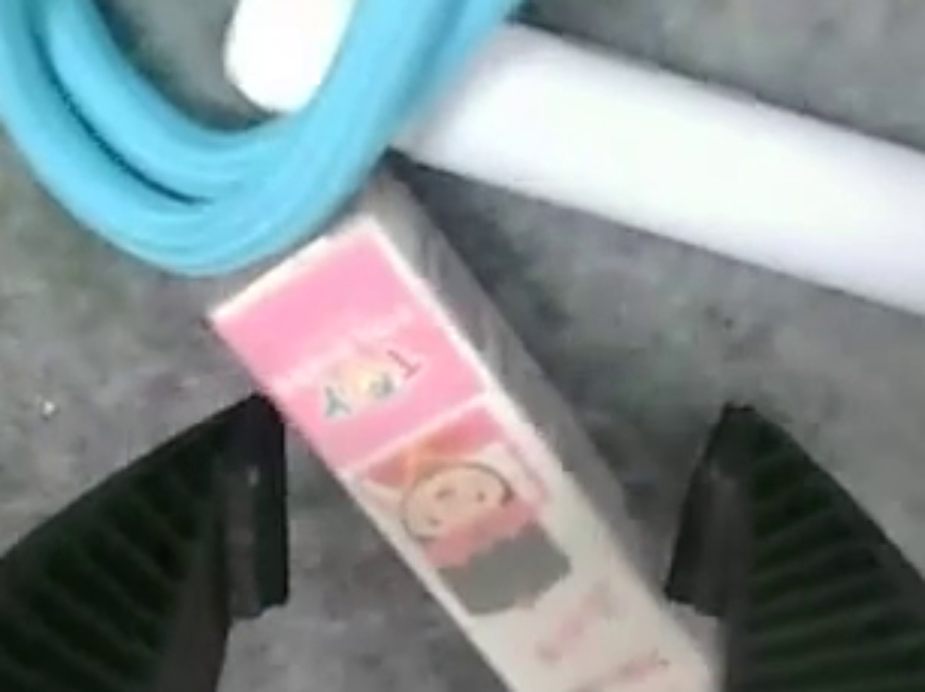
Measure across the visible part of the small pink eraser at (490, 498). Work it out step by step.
Physical span ~ 1.8 cm
Opposite edges: (408, 560), (578, 433)
Span in the image = sqrt((578 - 408)**2 + (560 - 433)**2) = 212 px
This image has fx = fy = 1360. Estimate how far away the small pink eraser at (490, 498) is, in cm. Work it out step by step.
Distance = focal length * physical span / span in the image = 1360 * 1.8 / 212 = 11.5 cm
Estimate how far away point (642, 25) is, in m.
0.11
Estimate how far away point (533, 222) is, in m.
0.12
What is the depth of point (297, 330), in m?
0.11
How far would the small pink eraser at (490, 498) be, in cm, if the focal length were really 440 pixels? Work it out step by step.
Distance = focal length * physical span / span in the image = 440 * 1.8 / 212 = 3.7 cm
